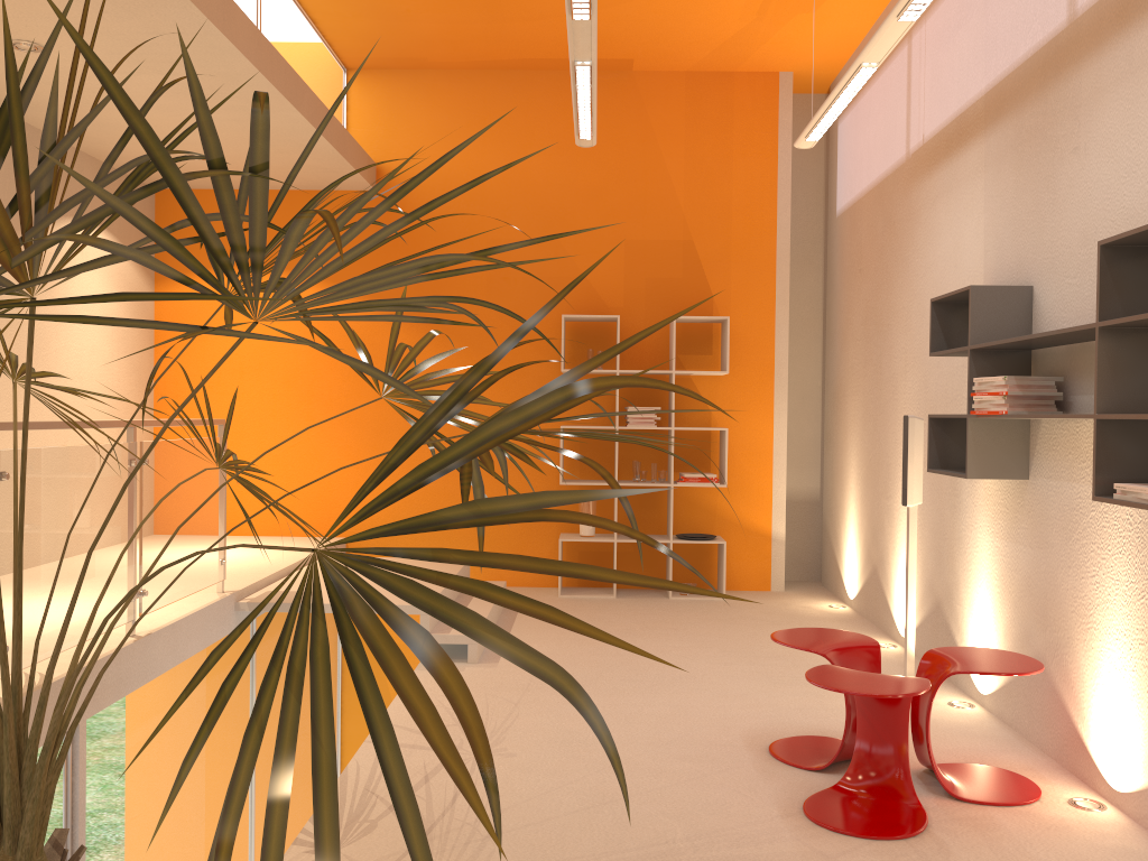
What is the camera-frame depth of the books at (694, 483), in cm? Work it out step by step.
Opposite edges: (675, 484), (712, 484)
True span parallel to the image plane ≈ 26.4 cm
Apparent span = 712 − 675 = 37 px
Focal length ≈ 990 px
Depth = focal length × true span / apparent span = 990 × 26.4 / 37 = 706.4 cm
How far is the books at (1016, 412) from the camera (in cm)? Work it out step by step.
Opposite edges: (971, 412), (1060, 412)
True span parallel to the image plane ≈ 34.0 cm
Apparent span = 1060 − 971 = 89 px
Depth = focal length × true span / apparent span = 990 × 34.0 / 89 = 378.2 cm
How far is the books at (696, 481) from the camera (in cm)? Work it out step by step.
Opposite edges: (678, 481), (718, 480)
True span parallel to the image plane ≈ 28.9 cm
Apparent span = √((718 − 678)² + (481 − 480)²) = 40 px
Depth = focal length × true span / apparent span = 990 × 28.9 / 40 = 715.3 cm
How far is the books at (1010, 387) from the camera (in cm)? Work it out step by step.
Opposite edges: (973, 387), (1056, 387)
True span parallel to the image plane ≈ 32.0 cm
Apparent span = 1056 − 973 = 83 px
Depth = focal length × true span / apparent span = 990 × 32.0 / 83 = 381.7 cm
